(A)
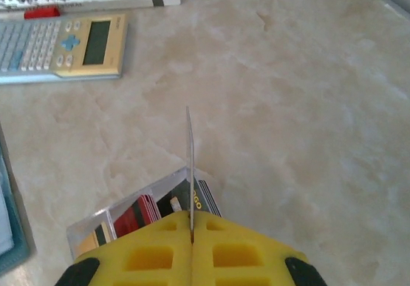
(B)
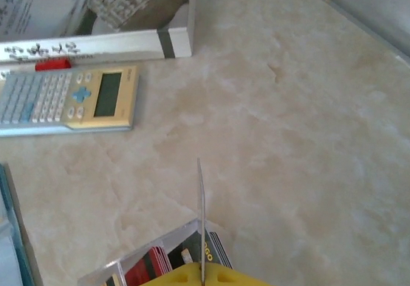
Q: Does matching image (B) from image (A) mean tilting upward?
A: yes
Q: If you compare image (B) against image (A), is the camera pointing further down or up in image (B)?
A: up
